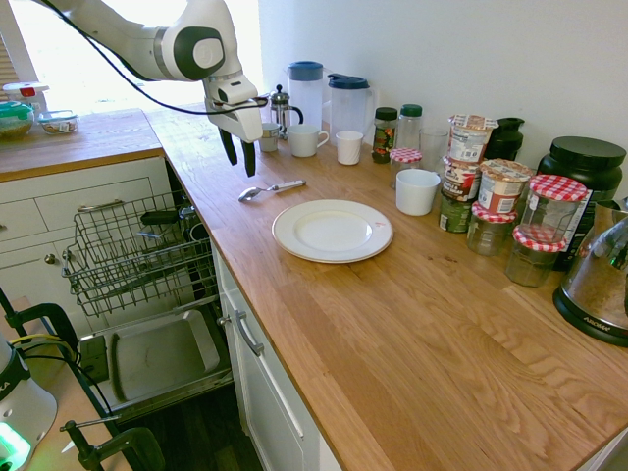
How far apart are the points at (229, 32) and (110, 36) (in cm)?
20.2
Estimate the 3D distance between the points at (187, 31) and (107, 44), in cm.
14.1
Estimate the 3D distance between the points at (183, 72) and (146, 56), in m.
0.077
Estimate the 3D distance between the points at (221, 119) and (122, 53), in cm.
22.2
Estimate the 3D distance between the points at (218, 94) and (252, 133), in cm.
9.9
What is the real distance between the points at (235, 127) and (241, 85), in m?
0.083
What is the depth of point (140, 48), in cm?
66.3
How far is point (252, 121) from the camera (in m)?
0.751
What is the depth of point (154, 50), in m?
0.649
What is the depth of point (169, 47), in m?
0.631
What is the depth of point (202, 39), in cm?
64.5
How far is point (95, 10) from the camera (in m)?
0.596
